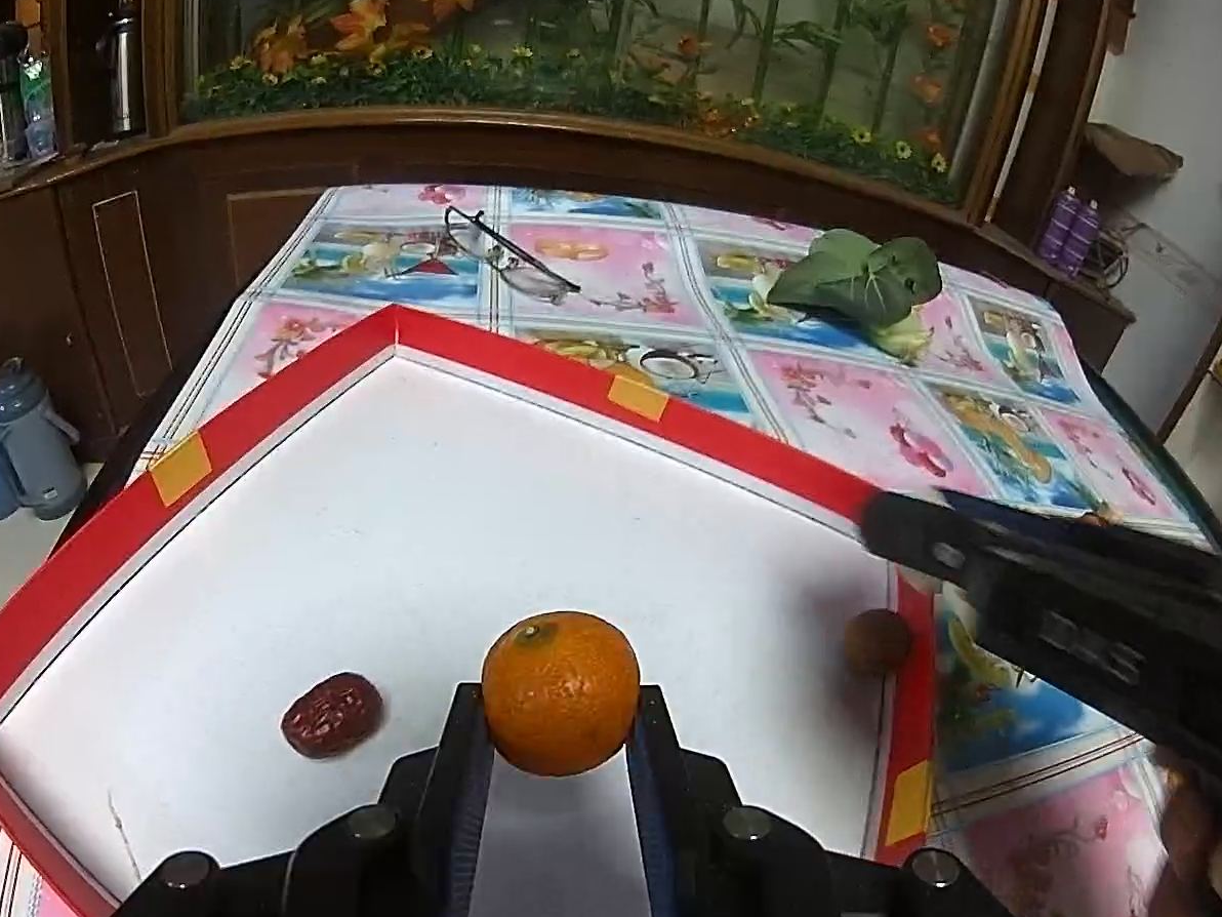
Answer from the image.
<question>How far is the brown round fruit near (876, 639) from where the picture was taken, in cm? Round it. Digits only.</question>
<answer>19</answer>
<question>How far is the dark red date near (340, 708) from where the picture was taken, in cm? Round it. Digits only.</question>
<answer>14</answer>
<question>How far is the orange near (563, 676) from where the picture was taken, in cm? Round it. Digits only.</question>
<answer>10</answer>
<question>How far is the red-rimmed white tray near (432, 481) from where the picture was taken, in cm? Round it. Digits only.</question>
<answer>23</answer>
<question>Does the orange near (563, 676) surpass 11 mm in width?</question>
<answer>yep</answer>
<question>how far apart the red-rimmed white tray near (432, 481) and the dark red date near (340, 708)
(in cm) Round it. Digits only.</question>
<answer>10</answer>
